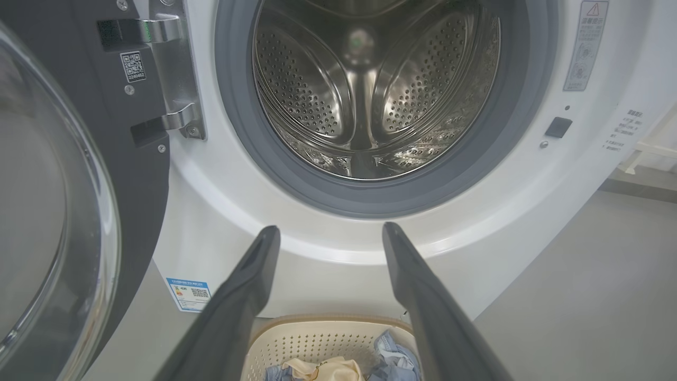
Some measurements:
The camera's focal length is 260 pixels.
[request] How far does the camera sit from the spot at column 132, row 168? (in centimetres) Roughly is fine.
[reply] Approximately 19 cm.
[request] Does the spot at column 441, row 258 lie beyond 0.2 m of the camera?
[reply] Yes
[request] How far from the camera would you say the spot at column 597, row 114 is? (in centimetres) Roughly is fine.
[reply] Somewhere near 24 cm.
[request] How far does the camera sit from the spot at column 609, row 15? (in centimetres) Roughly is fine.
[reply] 19 cm, roughly.
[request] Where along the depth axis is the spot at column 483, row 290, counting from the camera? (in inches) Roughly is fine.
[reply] About 15 in.
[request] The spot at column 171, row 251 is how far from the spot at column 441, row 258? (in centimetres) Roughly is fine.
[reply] Around 35 cm.
